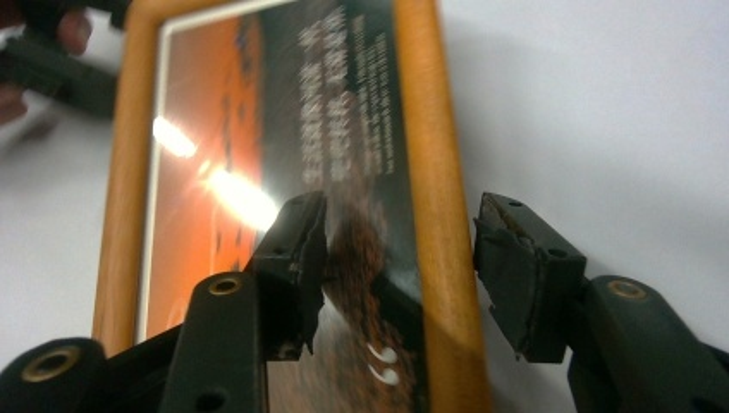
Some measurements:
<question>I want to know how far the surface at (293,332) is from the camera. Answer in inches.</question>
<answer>roughly 2.9 in</answer>
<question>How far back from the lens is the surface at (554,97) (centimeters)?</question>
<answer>roughly 14.9 cm</answer>
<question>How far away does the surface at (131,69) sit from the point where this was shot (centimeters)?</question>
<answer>roughly 14.6 cm</answer>
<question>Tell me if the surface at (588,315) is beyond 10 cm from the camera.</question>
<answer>no</answer>
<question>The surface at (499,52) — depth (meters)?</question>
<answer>roughly 0.167 m</answer>
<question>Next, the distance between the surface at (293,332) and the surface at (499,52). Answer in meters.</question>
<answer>roughly 0.152 m</answer>
